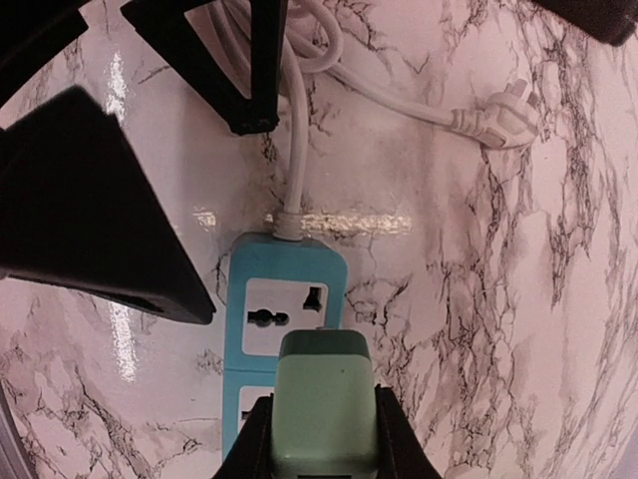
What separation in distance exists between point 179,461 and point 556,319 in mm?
282

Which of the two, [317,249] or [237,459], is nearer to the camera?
[237,459]

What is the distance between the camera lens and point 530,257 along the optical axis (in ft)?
0.653

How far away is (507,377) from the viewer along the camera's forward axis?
20.8 cm

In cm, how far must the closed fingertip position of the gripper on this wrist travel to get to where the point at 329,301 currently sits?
5.5

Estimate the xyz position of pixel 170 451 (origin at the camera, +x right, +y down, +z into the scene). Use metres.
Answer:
(-0.084, 0.128, 0.167)

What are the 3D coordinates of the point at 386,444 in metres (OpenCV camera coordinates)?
(0.017, 0.046, 0.067)

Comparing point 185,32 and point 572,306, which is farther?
point 572,306

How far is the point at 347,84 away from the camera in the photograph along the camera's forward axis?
6.43 inches

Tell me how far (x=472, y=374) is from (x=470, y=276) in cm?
7.0

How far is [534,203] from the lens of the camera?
195 millimetres

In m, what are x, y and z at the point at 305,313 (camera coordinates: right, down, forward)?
(-0.002, 0.032, 0.141)

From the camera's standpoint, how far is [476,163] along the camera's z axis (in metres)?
0.182

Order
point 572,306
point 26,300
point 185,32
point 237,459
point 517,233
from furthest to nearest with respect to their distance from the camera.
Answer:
point 572,306
point 517,233
point 26,300
point 185,32
point 237,459

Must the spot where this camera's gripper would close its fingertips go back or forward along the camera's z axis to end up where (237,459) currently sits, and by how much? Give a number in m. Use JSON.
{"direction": "back", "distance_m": 0.030}

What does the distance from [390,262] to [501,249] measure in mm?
79

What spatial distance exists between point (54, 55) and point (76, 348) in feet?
0.501

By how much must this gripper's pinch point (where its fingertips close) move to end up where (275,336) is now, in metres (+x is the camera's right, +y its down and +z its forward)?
(-0.016, -0.010, 0.046)

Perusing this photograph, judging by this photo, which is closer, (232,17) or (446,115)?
(232,17)

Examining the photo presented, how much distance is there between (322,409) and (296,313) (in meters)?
0.067

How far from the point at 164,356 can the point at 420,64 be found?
0.210m

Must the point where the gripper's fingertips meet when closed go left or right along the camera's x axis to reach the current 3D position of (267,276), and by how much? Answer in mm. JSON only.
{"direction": "left", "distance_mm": 18}

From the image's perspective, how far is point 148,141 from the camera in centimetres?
14.8

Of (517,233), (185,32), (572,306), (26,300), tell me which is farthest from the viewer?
(572,306)

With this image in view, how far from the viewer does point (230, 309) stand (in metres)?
0.135

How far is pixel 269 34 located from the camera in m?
0.103

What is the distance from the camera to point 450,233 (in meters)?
0.184
